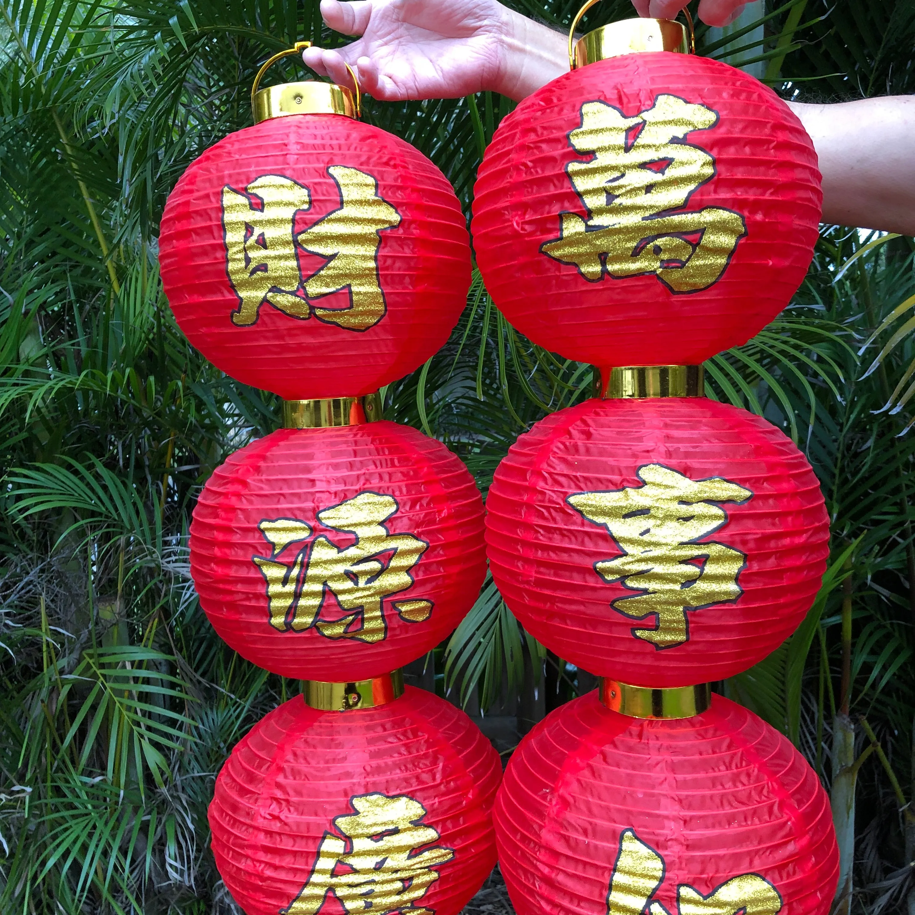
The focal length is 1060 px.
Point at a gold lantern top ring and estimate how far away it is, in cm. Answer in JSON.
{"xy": [303, 93], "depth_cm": 86.5}
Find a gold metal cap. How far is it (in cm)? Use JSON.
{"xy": [630, 40], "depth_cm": 77.4}
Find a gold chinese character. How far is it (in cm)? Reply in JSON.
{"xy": [645, 198], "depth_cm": 72.4}
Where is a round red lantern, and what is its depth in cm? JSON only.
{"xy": [647, 206], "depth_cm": 72.5}
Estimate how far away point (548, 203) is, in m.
0.752
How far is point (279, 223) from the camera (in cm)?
80.7
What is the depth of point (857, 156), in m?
0.830
